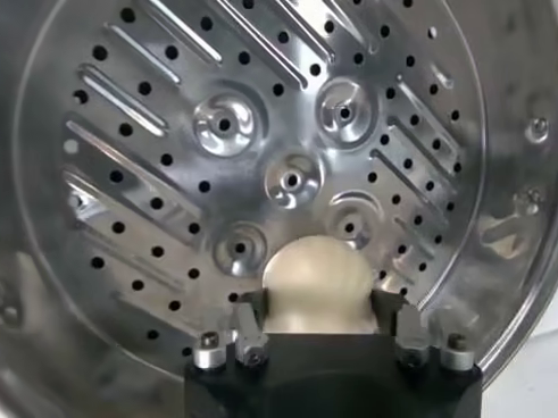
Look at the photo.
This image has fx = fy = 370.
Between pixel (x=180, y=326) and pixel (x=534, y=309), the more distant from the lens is pixel (x=180, y=326).
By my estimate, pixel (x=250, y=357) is 14.4 centimetres from the camera.
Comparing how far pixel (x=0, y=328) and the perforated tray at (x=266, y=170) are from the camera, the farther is the perforated tray at (x=266, y=170).
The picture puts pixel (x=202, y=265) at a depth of 22.8 centimetres.
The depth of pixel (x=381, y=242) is 25.4 centimetres.
